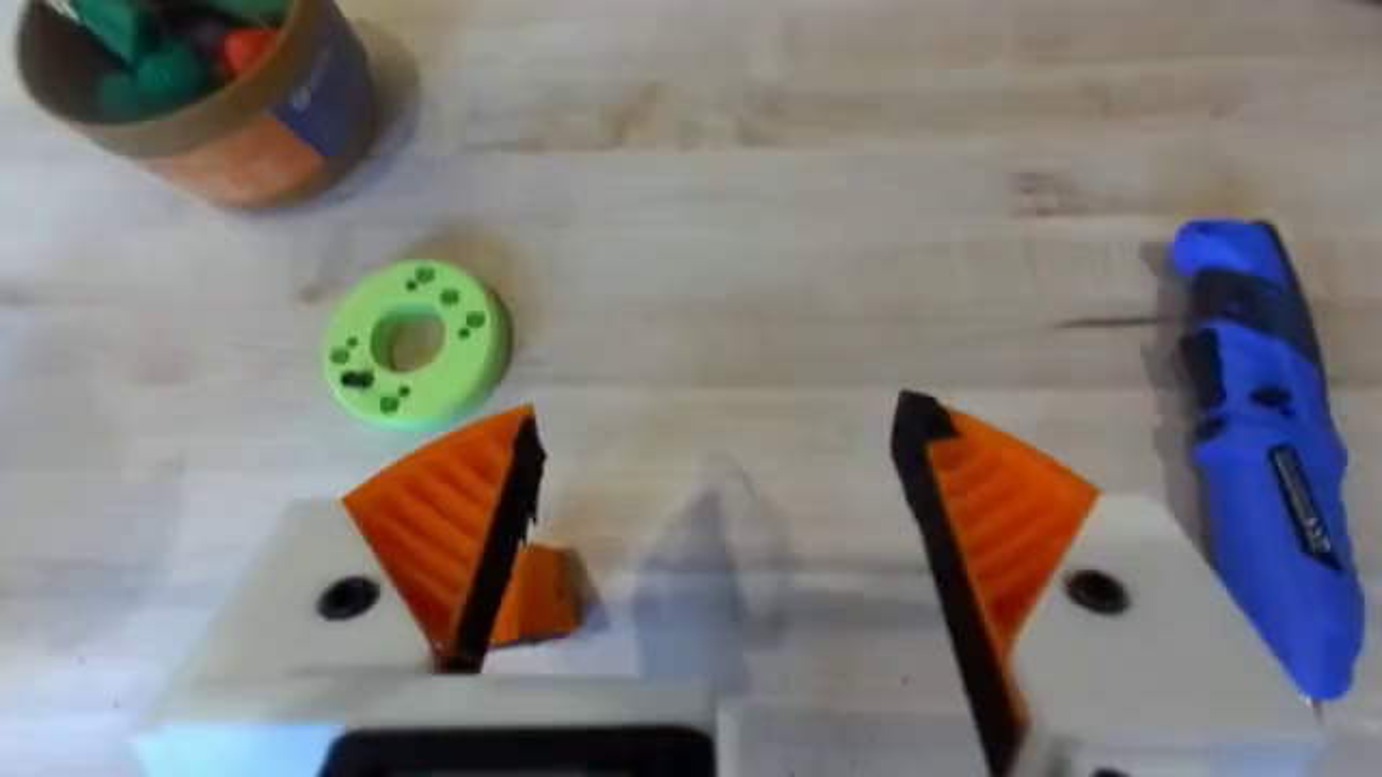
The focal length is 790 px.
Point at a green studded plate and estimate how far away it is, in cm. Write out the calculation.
Position in the image: (419, 290)
Edge pixels: (324, 343), (508, 343)
Span in the image = 508 - 324 = 184 px
True span ≈ 9.2 cm
Distance from the camera = focal length * true span / span in the image = 790 * 9.2 / 184 = 39.5 cm
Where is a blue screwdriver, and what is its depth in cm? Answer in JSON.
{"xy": [1268, 445], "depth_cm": 33.3}
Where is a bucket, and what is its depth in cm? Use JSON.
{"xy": [266, 141], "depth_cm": 38.7}
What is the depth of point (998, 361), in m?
0.39
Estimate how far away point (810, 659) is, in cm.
35.7
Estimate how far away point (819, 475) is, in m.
0.38
